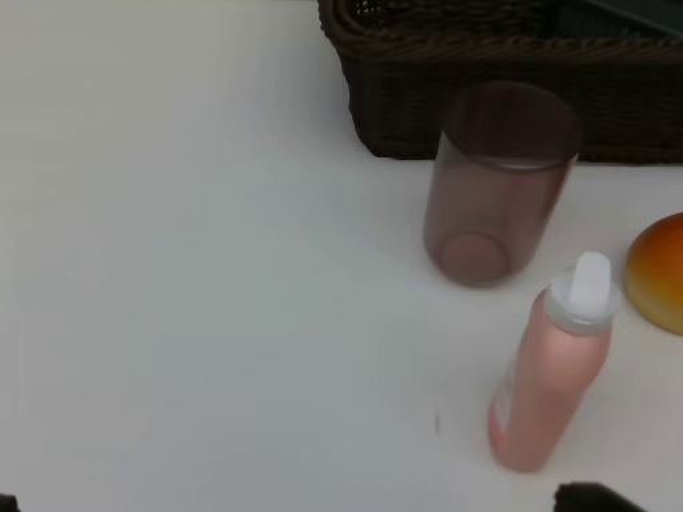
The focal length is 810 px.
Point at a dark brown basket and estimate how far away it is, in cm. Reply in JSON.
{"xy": [411, 48], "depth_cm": 45.1}
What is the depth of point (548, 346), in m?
0.334
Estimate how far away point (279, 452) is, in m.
0.411
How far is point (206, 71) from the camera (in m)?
0.587
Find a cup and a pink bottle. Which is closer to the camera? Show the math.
Cup: at (512, 138), depth: about 40.0 cm
Pink bottle: at (563, 351), depth: about 33.1 cm
Comparison: 33.1 < 40.0
Closer: pink bottle
